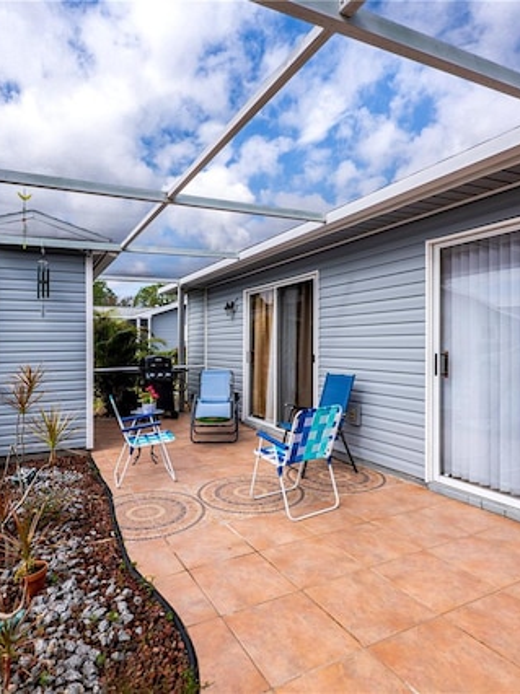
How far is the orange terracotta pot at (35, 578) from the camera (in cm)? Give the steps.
Endpoints: (37, 562), (32, 598)
True span ≈ 20.1 cm
Apparent span = √((37 − 32)² + (598 − 562)²) = 36 px
Focal length ≈ 420 px
Depth = focal length × true span / apparent span = 420 × 20.1 / 36 = 234.5 cm
